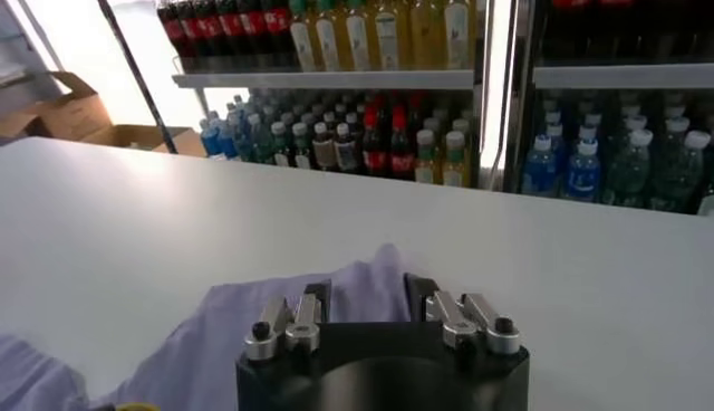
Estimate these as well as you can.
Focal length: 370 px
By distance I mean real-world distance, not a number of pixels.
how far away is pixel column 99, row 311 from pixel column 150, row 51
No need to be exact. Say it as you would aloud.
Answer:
two thousand one hundred thirty-four millimetres
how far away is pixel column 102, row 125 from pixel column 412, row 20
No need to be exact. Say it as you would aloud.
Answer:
two thousand three hundred three millimetres
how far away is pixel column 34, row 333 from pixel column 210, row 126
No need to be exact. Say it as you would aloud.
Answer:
one thousand forty-three millimetres
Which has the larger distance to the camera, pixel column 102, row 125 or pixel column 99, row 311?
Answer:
pixel column 102, row 125
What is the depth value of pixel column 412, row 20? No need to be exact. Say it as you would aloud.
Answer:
seven hundred fifty-one millimetres
